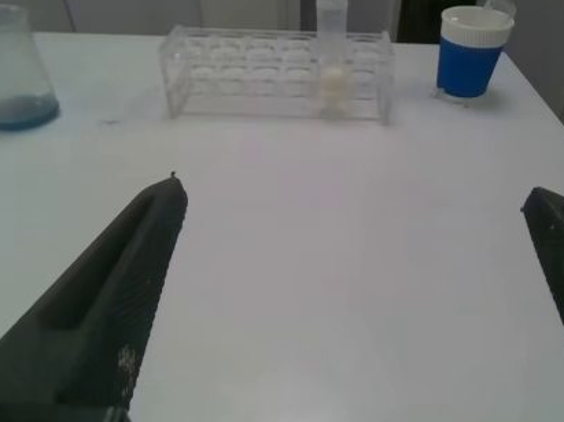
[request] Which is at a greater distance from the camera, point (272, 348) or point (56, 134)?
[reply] The farther one is point (56, 134).
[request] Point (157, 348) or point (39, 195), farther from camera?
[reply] Point (39, 195).
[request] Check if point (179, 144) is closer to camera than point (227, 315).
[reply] No.
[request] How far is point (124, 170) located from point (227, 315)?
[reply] I get 0.199 m.
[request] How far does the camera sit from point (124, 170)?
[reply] 0.423 m or so.
